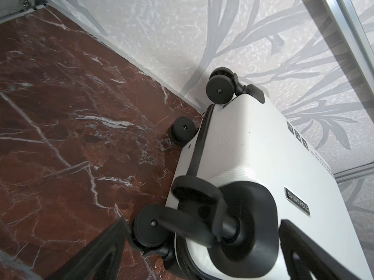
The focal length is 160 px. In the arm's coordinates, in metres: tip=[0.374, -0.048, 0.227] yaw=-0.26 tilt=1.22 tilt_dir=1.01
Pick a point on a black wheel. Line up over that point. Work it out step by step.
Black wheel: pixel (220, 218)
Going straight down, the gripper lands at: (107, 253)
Gap right in the picture ≈ 0.045 m
Gap up in the picture ≈ 0.017 m
Picture right, in the arm's axes = (cos(yaw), sin(yaw)) = (cos(-0.26), sin(-0.26)) = (0.966, -0.257)
Picture up, in the arm's axes = (-sin(yaw), cos(yaw)) = (0.257, 0.966)
Move = gap right × picture right + gap up × picture up = 0.045 × (0.966, -0.257) + 0.017 × (0.257, 0.966) = (0.048, 0.005) m
Target = tip + move = (0.374, -0.048) + (0.048, 0.005) = (0.422, -0.043) m
Length of the move = √(0.048² + 0.005²) = 0.048 m
Lined up to begin with (within 0.02 m)? 0.048 ≥ 0.02, so no
